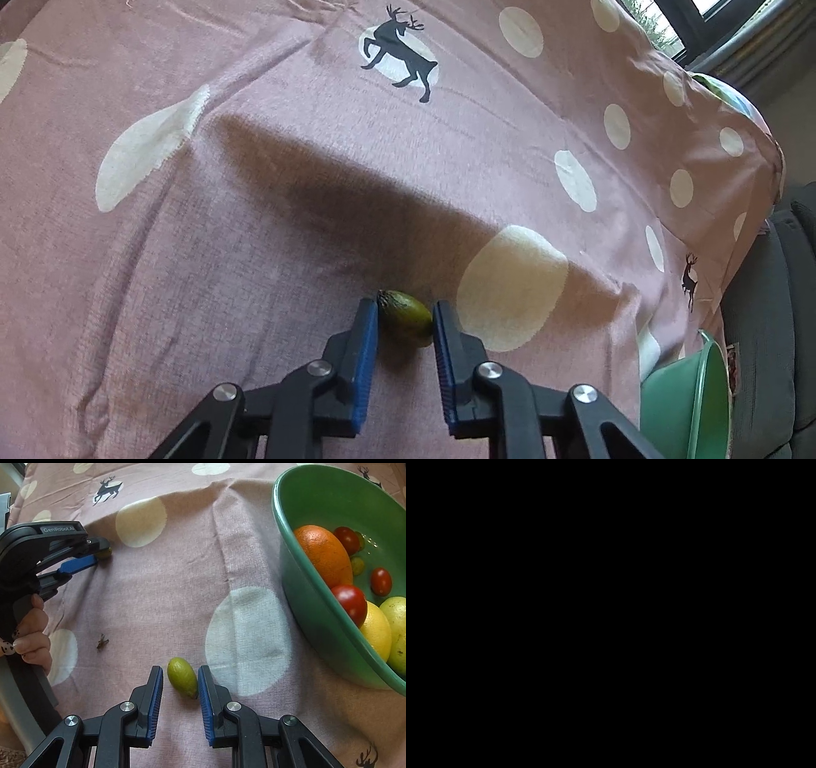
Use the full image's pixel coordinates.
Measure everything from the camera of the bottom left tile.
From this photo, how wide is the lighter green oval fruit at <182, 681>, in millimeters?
The real width of the lighter green oval fruit at <182, 681> is roughly 17 millimeters.
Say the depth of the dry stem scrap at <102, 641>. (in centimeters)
The range from the camera to the dry stem scrap at <102, 641> is 16.8 centimeters.
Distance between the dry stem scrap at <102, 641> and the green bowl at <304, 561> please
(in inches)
In the real scene, the dry stem scrap at <102, 641> and the green bowl at <304, 561> are separated by 6.7 inches, point to point.
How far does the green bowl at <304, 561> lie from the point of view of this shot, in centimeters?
From the viewpoint of this photo, the green bowl at <304, 561> is 6.6 centimeters away.
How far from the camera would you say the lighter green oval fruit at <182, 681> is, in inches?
In this image, the depth of the lighter green oval fruit at <182, 681> is roughly 4.4 inches.
